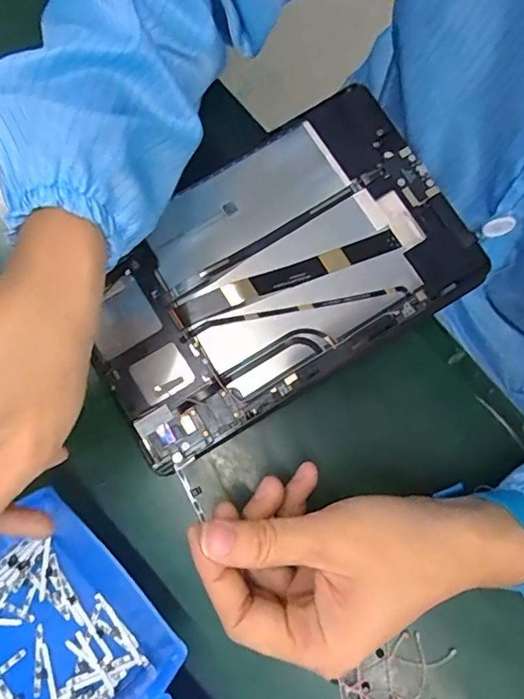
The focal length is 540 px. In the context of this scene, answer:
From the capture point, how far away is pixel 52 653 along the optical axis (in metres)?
0.318

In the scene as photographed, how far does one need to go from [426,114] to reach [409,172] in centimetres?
3.5

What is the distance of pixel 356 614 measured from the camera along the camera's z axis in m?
0.229

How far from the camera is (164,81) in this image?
27.7 cm

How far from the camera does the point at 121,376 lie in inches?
12.90

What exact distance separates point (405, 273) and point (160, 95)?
0.174 metres

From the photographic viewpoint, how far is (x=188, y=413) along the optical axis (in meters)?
0.319

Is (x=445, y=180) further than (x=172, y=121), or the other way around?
(x=445, y=180)

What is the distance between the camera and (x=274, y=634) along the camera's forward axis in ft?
0.757

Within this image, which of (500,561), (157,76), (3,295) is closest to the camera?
(3,295)

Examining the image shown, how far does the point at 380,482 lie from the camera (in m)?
0.365

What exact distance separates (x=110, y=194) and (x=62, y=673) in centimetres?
27.7

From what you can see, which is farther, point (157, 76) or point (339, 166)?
point (339, 166)

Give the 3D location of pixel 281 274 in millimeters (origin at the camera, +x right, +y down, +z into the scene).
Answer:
(12, -46, 335)

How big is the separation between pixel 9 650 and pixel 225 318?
0.237m

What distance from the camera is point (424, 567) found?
0.230 meters

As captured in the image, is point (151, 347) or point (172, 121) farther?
point (151, 347)

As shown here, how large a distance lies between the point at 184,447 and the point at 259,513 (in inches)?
2.86

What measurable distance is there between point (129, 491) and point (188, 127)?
22.0 cm

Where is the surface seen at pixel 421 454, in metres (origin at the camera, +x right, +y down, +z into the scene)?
(0.107, 0.071, 0.362)

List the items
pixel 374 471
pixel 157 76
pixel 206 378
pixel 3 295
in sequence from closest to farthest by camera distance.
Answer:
pixel 3 295 < pixel 157 76 < pixel 206 378 < pixel 374 471

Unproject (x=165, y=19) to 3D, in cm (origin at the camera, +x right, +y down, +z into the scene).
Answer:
(-5.2, -17.6, 29.0)

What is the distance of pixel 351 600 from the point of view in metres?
0.232
